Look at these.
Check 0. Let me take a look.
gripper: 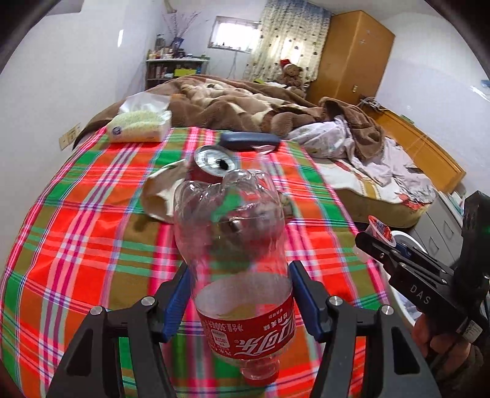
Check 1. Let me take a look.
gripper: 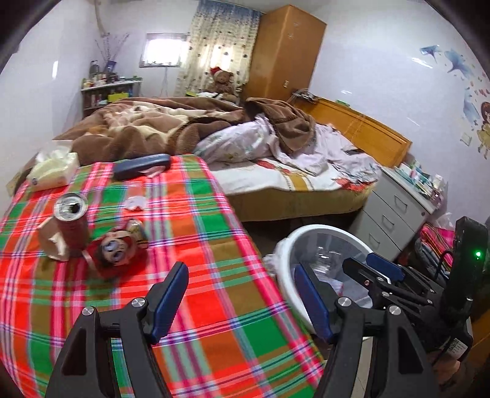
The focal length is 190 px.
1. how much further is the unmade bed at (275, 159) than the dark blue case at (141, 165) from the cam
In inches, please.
The depth gap between the dark blue case at (141, 165) and the farther unmade bed at (275, 159) is 21.0 in.
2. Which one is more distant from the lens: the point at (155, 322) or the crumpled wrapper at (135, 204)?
Between the point at (155, 322) and the crumpled wrapper at (135, 204), the greater distance from the camera belongs to the crumpled wrapper at (135, 204).
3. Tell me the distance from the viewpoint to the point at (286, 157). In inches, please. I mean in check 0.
From the lens, the point at (286, 157) is about 16.0 in away.
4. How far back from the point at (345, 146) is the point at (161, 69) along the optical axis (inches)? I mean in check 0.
The depth gap between the point at (345, 146) and the farther point at (161, 69) is 31.8 in.
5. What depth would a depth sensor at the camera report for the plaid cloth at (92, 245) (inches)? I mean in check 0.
From where the picture was taken, the plaid cloth at (92, 245) is about 6.6 in away.
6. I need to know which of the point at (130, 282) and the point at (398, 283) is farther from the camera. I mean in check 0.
Depth comparison of the point at (130, 282) and the point at (398, 283): the farther is the point at (130, 282).
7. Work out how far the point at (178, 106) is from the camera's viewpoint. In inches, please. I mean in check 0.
The distance from the camera to the point at (178, 106) comes out to 19.1 in.
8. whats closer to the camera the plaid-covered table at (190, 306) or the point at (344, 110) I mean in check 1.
Of the point at (344, 110) and the plaid-covered table at (190, 306), the one nearer the lens is the plaid-covered table at (190, 306).
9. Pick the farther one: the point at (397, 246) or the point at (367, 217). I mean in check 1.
Of the two, the point at (397, 246) and the point at (367, 217), the farther is the point at (367, 217).
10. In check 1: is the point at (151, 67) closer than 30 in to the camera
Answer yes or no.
No
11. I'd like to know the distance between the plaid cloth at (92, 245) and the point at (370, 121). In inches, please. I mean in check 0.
The actual distance between the plaid cloth at (92, 245) and the point at (370, 121) is close to 55.1 in.
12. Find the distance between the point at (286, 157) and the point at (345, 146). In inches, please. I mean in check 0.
A string stretched from the point at (286, 157) to the point at (345, 146) would measure 22.6 in.
